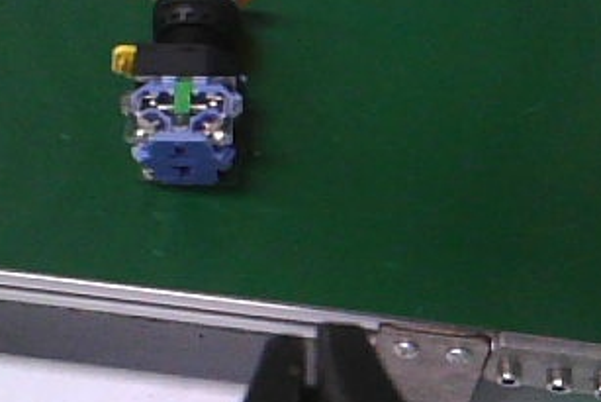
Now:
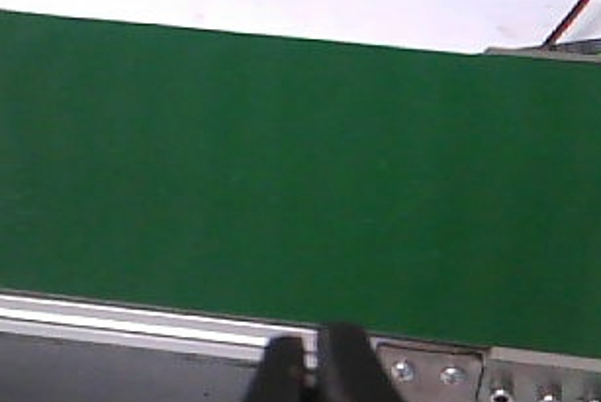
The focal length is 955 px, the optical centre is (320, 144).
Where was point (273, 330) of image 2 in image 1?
[273, 316]
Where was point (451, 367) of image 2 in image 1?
[456, 348]
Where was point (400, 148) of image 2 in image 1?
[408, 84]
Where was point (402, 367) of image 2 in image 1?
[405, 346]
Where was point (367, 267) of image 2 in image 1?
[370, 235]
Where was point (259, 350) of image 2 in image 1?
[255, 327]
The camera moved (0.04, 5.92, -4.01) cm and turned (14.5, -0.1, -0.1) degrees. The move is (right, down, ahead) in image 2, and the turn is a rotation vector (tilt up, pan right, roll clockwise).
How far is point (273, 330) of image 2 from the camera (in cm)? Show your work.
Match in image 1: (273, 316)
Lens distortion: small
Corrected for the turn = (273, 316) rotated by (-14.5, 0.1, 0.1) degrees = (270, 583)
Disparity in y = 583 - 330 = 253 px
Pixels from centre = 583 - 144 = 439 px
Depth = (focal length · move down - pixels from centre · move ahead) / disparity = (955 · 5.92 - 439 · (-4.01)) / 253 = (5653.6 - (-1760.39)) / 253 = 7413.99 / 253 = 29.3 cm
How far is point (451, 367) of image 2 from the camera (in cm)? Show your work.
Match in image 1: (456, 348)
Lens distortion: small
Corrected for the turn = (456, 348) rotated by (-14.5, 0.1, 0.1) degrees = (470, 622)
Disparity in y = 622 - 367 = 255 px
Pixels from centre = 622 - 144 = 478 px
Depth = (focal length · move down - pixels from centre · move ahead) / disparity = (955 · 5.92 - 478 · (-4.01)) / 255 = (5653.6 - (-1916.78)) / 255 = 7570.38 / 255 = 29.7 cm
